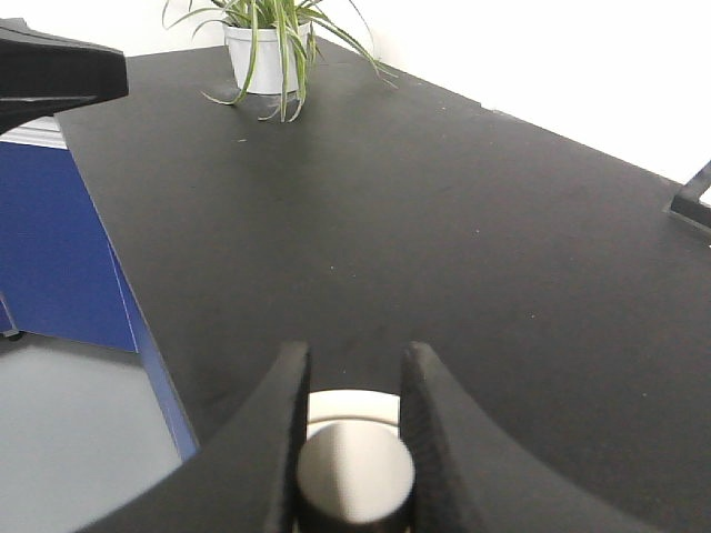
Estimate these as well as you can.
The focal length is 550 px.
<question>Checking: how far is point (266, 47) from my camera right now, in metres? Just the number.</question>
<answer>1.066</answer>
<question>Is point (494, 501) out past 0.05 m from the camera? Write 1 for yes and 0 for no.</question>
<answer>1</answer>
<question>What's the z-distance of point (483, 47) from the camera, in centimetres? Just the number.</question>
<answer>108.1</answer>
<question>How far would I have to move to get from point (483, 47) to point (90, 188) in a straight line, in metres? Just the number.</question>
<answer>0.758</answer>
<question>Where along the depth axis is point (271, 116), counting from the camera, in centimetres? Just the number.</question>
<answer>102.6</answer>
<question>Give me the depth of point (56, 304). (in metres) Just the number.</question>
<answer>1.471</answer>
